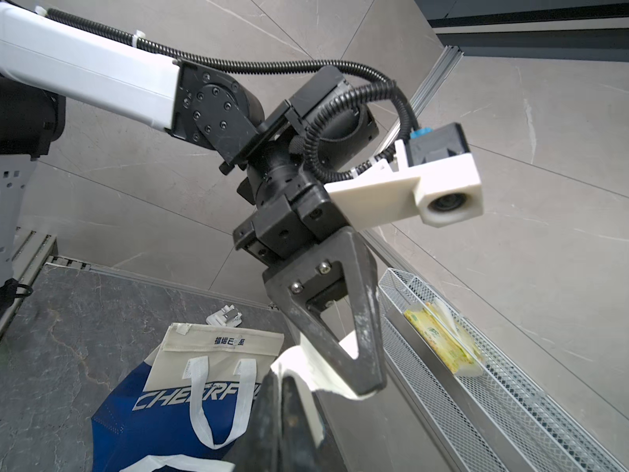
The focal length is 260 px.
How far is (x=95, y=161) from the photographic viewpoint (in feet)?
1.824

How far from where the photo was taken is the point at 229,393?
396 millimetres

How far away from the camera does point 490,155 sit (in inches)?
26.24

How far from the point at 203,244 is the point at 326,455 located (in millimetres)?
604

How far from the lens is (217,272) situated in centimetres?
85.7

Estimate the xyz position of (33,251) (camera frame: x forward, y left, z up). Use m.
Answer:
(0.526, 0.642, -0.032)

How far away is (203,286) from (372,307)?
0.842 meters

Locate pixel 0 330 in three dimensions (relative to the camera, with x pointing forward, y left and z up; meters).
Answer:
(0.390, 0.540, -0.152)

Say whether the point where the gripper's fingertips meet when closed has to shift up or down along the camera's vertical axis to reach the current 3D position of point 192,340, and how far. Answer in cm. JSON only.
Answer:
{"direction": "down", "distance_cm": 7.2}

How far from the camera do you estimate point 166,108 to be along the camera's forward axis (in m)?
0.202

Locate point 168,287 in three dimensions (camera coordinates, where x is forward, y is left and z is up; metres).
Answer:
(0.706, 0.419, -0.137)

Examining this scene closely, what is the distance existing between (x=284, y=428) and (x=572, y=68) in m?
0.843

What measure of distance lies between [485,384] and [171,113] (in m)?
0.604

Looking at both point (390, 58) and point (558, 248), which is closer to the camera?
point (558, 248)

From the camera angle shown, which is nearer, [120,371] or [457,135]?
[457,135]

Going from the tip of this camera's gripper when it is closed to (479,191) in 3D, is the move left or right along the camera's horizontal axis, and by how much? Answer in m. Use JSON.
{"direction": "right", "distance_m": 0.094}

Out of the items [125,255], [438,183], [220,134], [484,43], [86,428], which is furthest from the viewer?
[484,43]

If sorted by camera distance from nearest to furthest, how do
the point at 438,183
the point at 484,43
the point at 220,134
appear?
1. the point at 438,183
2. the point at 220,134
3. the point at 484,43

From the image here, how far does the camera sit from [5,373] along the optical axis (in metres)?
0.356

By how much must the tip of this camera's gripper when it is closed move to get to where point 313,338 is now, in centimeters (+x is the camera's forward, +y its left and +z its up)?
(4.9, -0.9, -0.1)

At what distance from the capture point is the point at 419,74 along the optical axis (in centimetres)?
82.8

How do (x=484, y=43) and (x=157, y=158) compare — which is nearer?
(x=157, y=158)

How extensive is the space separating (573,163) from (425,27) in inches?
19.34

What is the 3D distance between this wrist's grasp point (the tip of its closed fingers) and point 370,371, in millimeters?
49

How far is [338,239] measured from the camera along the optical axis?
6.00 inches

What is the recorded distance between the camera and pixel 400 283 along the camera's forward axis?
607 millimetres

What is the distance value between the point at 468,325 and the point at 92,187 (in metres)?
0.879
